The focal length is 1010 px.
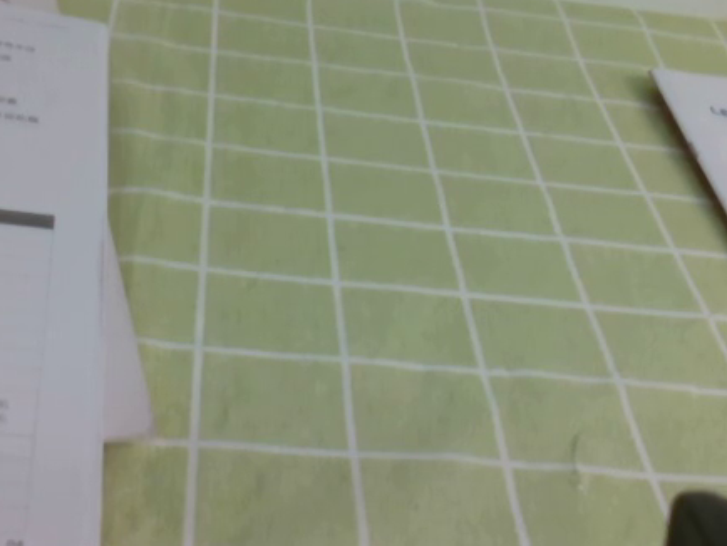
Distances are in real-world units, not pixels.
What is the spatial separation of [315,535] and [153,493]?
48 mm

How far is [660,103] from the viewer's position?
0.548 meters

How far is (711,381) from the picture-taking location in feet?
1.249

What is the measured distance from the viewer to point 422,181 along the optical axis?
0.443 m

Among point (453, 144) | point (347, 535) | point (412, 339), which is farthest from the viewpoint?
point (453, 144)

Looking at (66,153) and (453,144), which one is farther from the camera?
(453,144)

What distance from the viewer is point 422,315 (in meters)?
0.374

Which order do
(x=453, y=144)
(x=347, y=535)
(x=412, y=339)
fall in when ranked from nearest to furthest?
1. (x=347, y=535)
2. (x=412, y=339)
3. (x=453, y=144)

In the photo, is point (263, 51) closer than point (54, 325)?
No

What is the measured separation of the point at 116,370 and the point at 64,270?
4.2 cm

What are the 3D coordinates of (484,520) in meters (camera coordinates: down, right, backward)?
(0.075, 0.037, -0.308)

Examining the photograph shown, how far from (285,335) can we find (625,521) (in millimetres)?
126

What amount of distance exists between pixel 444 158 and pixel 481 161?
0.018 metres

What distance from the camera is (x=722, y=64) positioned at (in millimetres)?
603

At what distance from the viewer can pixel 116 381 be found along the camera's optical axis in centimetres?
31.4

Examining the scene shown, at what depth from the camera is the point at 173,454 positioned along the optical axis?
301 mm

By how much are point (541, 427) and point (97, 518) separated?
151 mm

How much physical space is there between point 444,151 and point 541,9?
187 millimetres

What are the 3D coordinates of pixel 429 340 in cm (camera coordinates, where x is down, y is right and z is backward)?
(2.4, 2.4, -36.5)

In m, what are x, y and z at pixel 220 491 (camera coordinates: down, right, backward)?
(0.064, -0.042, -0.295)

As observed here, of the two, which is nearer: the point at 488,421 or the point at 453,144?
the point at 488,421

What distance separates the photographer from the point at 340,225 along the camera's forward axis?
40.6cm

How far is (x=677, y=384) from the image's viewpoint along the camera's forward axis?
37.5cm
